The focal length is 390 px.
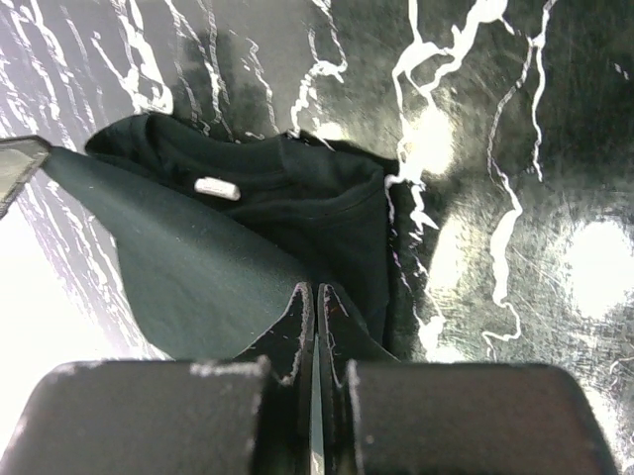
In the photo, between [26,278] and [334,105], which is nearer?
[334,105]

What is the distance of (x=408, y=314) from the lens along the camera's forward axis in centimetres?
22.0

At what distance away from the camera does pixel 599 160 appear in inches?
5.26

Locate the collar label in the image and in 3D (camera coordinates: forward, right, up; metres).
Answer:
(215,187), at (0.249, -0.068, 0.035)

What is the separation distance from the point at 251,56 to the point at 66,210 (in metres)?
0.417

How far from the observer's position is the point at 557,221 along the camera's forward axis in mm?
151

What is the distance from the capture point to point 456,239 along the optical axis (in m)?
0.181

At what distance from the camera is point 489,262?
176mm

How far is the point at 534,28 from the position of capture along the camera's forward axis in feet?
0.421

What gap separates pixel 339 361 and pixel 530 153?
0.117 meters

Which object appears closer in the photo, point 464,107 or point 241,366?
point 241,366

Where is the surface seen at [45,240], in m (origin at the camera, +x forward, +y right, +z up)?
(0.633, -0.455, 0.001)

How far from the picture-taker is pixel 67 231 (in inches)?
21.00

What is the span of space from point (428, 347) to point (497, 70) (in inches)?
5.83

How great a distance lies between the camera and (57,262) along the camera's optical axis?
2.121 ft

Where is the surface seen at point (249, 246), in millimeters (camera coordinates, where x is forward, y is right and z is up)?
(196, -36, -3)

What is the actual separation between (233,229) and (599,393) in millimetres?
190

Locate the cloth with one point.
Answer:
(188, 267)

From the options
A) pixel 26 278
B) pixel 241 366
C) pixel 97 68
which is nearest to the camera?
pixel 241 366
